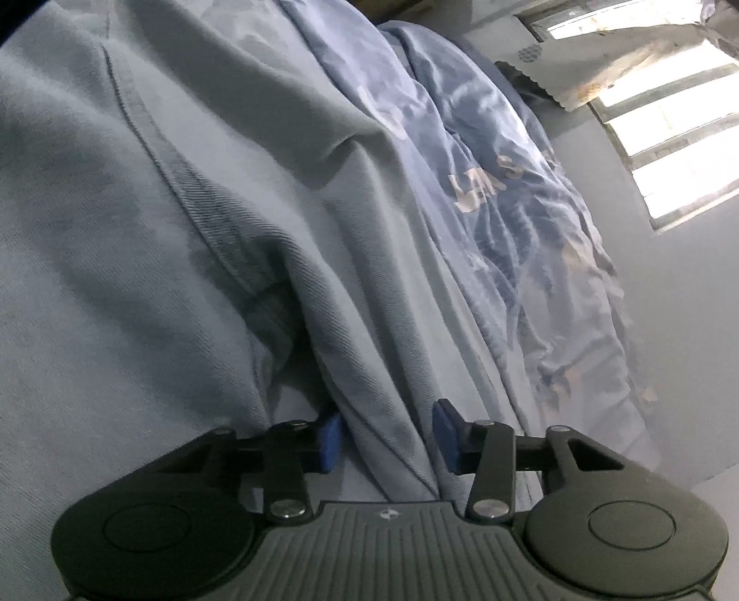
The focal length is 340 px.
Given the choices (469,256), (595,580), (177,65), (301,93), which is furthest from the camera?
(469,256)

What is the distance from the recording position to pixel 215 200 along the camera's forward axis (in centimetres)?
9.8

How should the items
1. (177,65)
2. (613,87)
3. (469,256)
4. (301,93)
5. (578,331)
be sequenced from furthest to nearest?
1. (613,87)
2. (578,331)
3. (469,256)
4. (301,93)
5. (177,65)

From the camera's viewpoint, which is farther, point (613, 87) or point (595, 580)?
point (613, 87)

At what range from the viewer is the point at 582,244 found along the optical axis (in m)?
0.643

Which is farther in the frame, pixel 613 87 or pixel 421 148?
pixel 613 87

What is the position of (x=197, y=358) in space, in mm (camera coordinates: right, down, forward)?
(-58, 11, 93)

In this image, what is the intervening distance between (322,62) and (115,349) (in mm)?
419

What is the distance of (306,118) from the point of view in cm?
16.8

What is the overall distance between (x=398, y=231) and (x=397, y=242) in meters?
0.018

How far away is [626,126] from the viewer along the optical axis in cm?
87.0

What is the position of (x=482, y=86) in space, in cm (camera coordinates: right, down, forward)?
(21.9, -54.6, 63.6)

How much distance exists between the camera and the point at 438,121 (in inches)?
20.35

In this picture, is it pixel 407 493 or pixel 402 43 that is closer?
pixel 407 493

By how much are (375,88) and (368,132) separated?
317mm

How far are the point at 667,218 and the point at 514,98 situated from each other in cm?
68.0

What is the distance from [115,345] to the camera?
80 mm

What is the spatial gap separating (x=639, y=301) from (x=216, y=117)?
1.248 m

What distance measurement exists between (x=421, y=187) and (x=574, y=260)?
400 millimetres

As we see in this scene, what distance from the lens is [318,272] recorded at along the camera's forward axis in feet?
0.400

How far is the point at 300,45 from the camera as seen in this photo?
307 mm

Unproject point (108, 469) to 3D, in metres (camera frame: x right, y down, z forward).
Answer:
(-0.079, 0.041, 0.067)

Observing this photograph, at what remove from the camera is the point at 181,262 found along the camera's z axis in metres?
0.091
